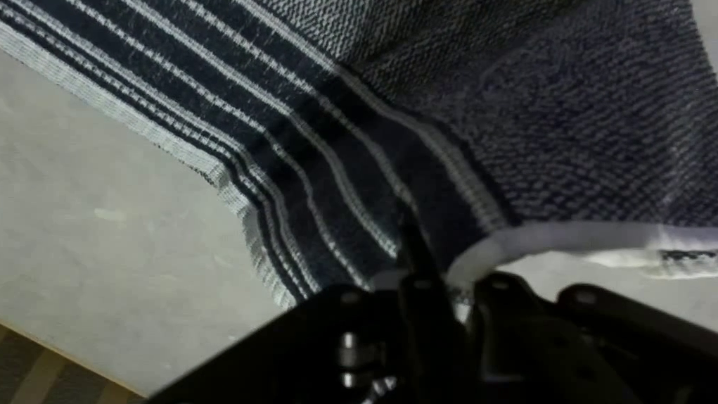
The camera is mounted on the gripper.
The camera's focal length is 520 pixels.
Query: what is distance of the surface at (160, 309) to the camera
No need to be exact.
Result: 17in
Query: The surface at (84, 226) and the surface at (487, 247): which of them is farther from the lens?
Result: the surface at (84, 226)
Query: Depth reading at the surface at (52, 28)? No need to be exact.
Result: 12in
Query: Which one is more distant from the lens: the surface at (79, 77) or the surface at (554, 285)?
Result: the surface at (554, 285)
